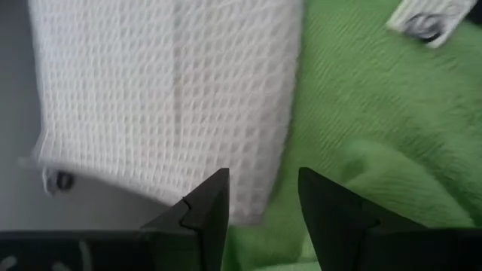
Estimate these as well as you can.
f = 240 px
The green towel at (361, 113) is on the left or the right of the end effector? Right
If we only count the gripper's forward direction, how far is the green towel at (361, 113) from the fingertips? 0.6 cm
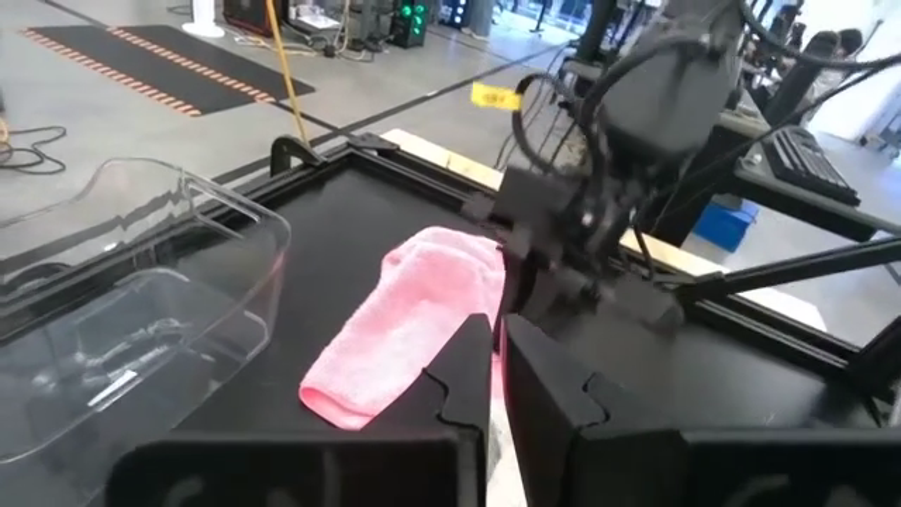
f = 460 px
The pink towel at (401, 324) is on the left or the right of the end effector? Left
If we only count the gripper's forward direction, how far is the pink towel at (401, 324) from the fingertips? 28.6 cm
